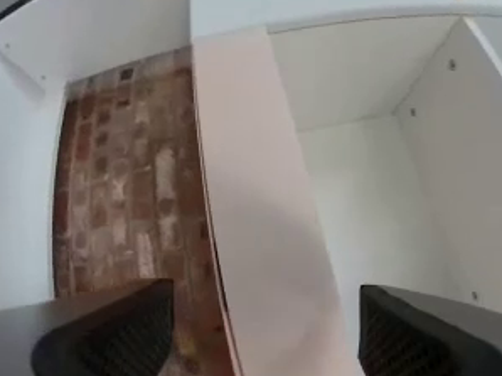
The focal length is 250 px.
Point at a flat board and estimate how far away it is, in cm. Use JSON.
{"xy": [267, 243], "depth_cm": 16.0}
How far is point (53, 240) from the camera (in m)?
0.507
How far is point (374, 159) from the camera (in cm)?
43.9
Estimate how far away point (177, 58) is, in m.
0.642
